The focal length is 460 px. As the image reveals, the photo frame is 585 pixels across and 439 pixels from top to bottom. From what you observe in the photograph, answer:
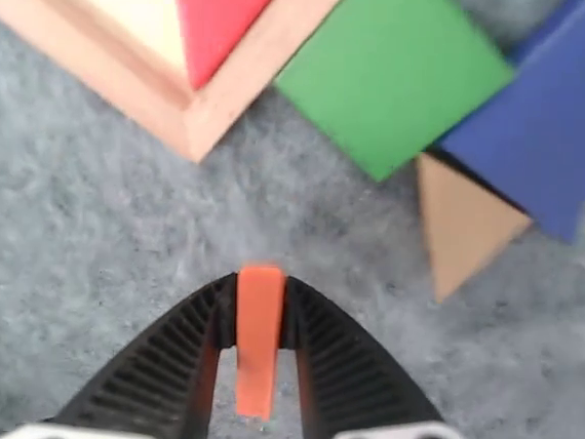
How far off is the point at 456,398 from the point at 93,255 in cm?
13.2

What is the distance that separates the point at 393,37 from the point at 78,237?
0.343ft

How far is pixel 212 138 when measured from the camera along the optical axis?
108 mm

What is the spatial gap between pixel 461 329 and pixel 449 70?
0.087m

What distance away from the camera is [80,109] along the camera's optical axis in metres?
0.117

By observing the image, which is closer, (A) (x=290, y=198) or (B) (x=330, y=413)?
(B) (x=330, y=413)

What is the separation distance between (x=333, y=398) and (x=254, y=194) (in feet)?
0.195

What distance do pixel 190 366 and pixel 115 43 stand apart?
71mm

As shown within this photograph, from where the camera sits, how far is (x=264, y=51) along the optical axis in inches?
3.84

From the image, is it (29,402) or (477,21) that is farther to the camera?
(29,402)

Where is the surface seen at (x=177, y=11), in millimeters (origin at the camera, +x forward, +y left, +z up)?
(99, 25, 45)

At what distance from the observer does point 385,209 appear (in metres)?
0.129

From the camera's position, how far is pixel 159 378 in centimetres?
8.8

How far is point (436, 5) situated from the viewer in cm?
9.2

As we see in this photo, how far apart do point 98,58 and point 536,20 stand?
0.095 meters

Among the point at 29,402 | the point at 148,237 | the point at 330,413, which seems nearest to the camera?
the point at 330,413

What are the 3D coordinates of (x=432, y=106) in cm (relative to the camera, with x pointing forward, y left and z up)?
(10.2, -3.0, 2.5)

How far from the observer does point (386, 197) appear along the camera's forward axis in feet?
0.415

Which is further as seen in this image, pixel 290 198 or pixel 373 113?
pixel 290 198

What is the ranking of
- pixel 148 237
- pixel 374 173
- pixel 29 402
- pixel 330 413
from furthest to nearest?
pixel 29 402 → pixel 148 237 → pixel 374 173 → pixel 330 413

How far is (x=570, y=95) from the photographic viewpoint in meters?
0.103

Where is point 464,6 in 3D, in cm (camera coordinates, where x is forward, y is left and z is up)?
(10.0, -3.6, 4.5)

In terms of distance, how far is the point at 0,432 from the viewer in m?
0.197
